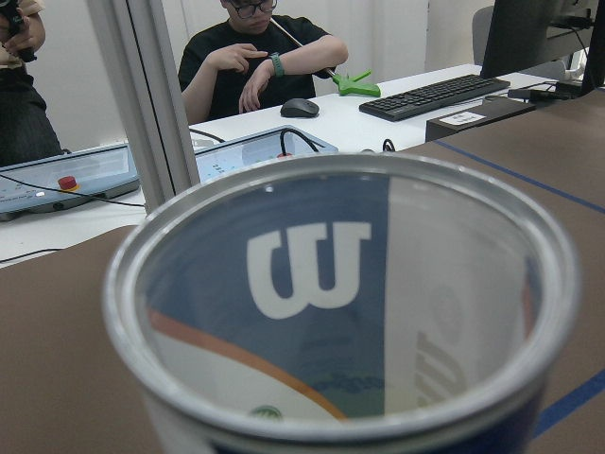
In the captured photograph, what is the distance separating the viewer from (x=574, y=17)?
0.942 m

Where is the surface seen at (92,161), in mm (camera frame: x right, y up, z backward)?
(-445, 143, -929)

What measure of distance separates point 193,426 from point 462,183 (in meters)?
0.111

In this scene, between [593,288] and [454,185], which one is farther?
[593,288]

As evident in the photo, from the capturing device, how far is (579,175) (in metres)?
0.545

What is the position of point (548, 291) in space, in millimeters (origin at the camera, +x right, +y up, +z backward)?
(60, -15, -107)

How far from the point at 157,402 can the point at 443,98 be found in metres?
1.200

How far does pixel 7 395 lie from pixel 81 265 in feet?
0.532

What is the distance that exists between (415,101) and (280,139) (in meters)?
0.450

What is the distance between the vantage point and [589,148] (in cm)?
61.1

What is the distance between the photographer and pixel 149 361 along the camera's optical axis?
0.089 m

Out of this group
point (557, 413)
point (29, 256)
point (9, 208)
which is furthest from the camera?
point (9, 208)

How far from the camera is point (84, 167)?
901 millimetres

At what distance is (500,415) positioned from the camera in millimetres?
82

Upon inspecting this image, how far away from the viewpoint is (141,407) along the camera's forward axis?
0.996 feet

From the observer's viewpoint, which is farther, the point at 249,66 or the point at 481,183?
the point at 249,66

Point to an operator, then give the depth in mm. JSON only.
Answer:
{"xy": [255, 56], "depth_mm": 1332}

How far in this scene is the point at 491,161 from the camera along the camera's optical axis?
599mm
